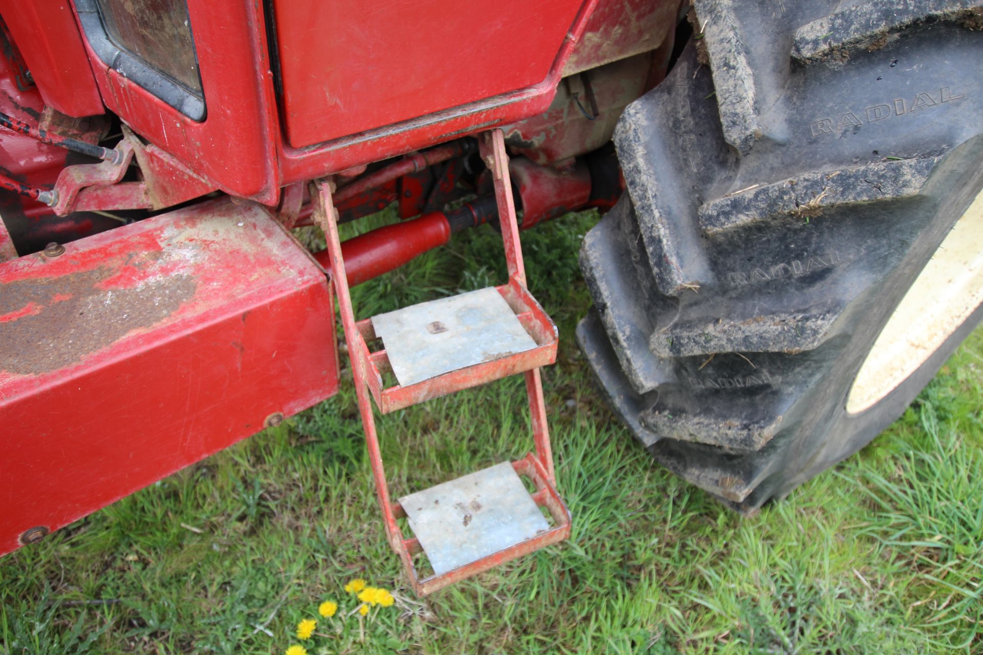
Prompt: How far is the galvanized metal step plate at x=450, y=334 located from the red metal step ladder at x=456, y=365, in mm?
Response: 95 mm

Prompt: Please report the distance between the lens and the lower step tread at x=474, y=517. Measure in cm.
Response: 191.4 cm

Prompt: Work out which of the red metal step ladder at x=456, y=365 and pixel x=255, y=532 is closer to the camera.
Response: The red metal step ladder at x=456, y=365

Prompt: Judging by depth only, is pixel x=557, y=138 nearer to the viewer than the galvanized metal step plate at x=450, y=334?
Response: No

